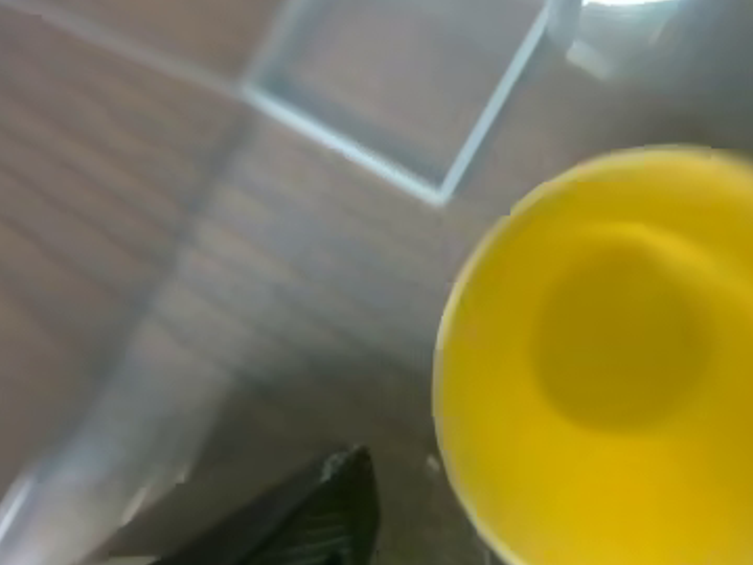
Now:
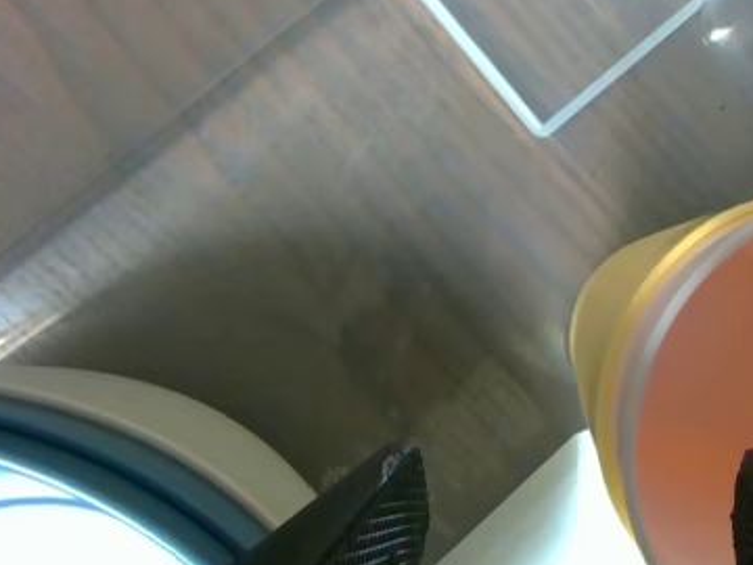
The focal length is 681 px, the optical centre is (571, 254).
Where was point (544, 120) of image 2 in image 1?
[439, 183]
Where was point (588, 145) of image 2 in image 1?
[492, 191]
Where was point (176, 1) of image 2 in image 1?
[98, 208]
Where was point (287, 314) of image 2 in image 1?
[278, 445]
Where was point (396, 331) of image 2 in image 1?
[377, 427]
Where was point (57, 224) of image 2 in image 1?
[67, 433]
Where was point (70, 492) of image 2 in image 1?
out of view
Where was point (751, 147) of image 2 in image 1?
[652, 130]
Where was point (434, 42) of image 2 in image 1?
[319, 156]
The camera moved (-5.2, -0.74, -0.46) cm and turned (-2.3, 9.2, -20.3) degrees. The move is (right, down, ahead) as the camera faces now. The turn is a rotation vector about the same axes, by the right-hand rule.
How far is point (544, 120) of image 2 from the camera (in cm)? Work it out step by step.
Match in image 1: (439, 183)
Lens distortion: small
Corrected for the turn = (439, 183) rotated by (2.3, -9.2, 20.3) degrees = (362, 89)
Shift in x = 362 - 544 = -182 px
Pixels from centre = 362 - 571 = -209 px
Depth = (focal length * move right - pixels from centre * move ahead) / shift = (681 * (-5.2) - (-209) * (-0.46)) / (-182) = (-3541.2 - 96.14) / (-182) = -3637.34 / (-182) = 20.0 cm
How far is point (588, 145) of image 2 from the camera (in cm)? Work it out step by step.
Match in image 1: (492, 191)
Lens distortion: small
Corrected for the turn = (492, 191) rotated by (2.3, -9.2, 20.3) degrees = (413, 118)
Shift in x = 413 - 588 = -175 px
Pixels from centre = 413 - 571 = -158 px
Depth = (focal length * move right - pixels from centre * move ahead) / shift = (681 * (-5.2) - (-158) * (-0.46)) / (-175) = (-3541.2 - 72.68) / (-175) = -3613.88 / (-175) = 20.7 cm
